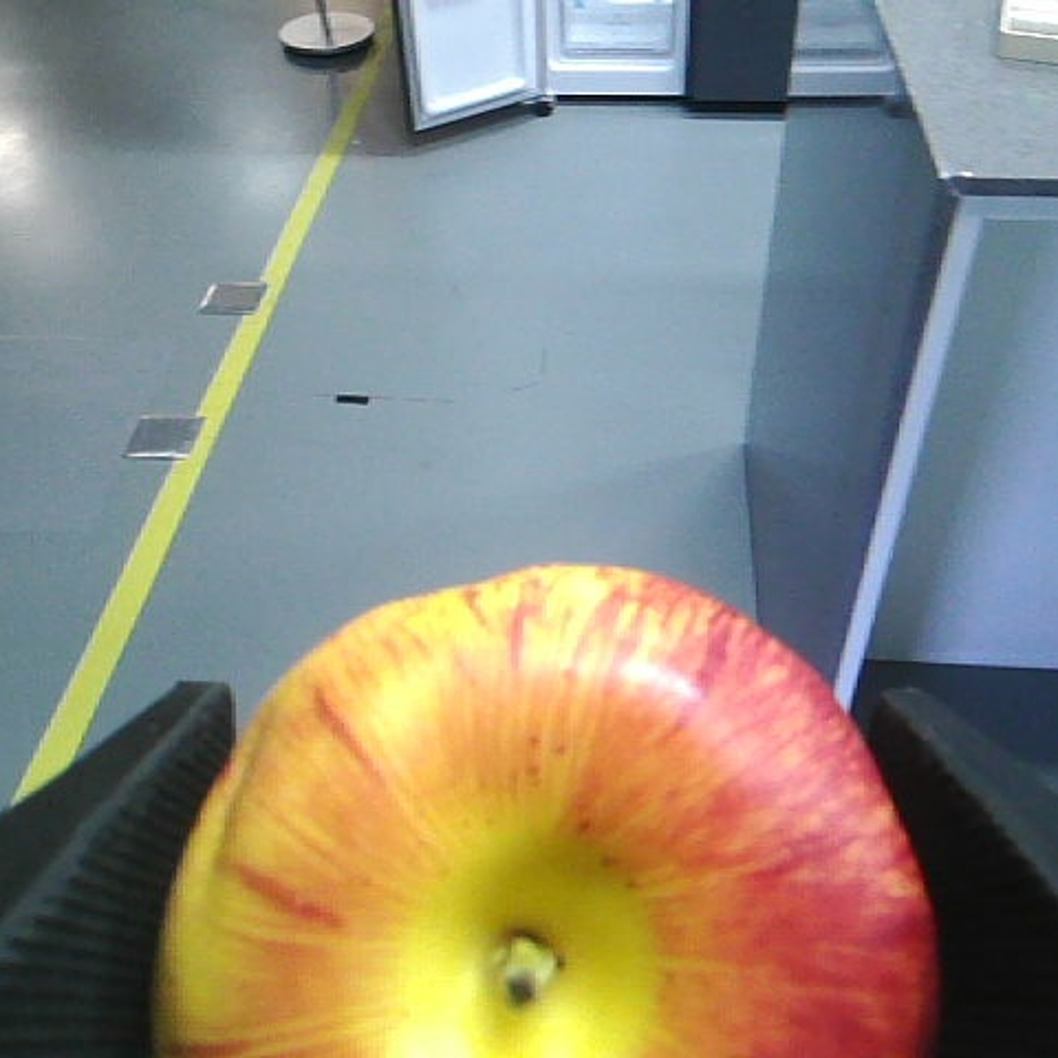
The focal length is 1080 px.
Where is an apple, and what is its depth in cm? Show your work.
Location: (547, 814)
Endpoints: (203, 812), (893, 812)
Size in the image = 893 − 203 = 690 px
Real size ≈ 5.9 cm
Depth = focal length × real size ÷ size in the image = 1080 × 5.9 ÷ 690 = 9.2 cm
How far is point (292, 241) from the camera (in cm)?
245.5
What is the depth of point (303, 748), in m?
0.09
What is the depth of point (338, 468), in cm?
190.5
